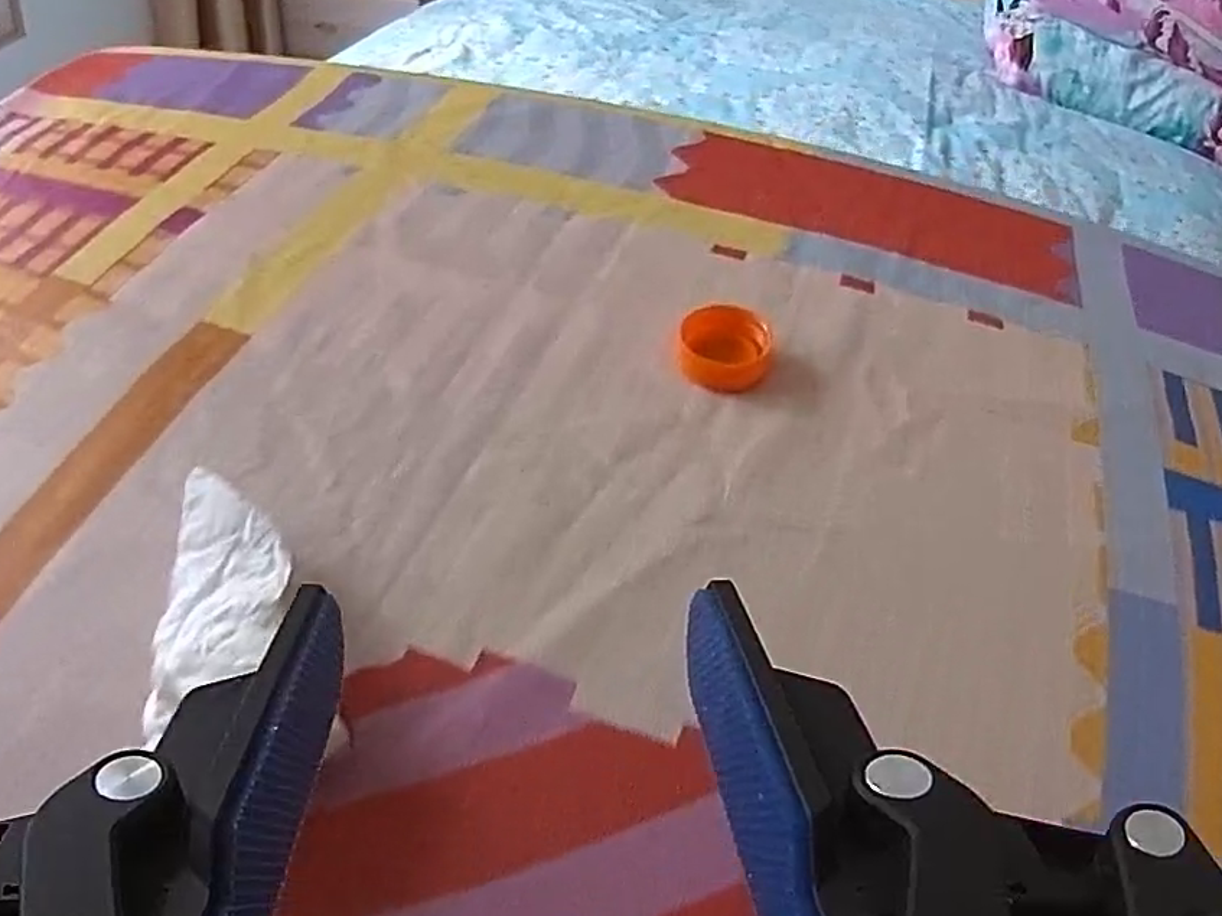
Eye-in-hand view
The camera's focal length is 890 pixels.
1. If this photo were turned upside down, would the small orange cap at (720, 345) show up to the left or right of the white tissue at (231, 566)?
left
2. Would turning the camera to the right make the white tissue drift toward the edge of the frame?
yes
3. Picture a shutter sliding down over the image from the top. Which gets covered first: the white tissue or the small orange cap at (720, 345)?
the small orange cap
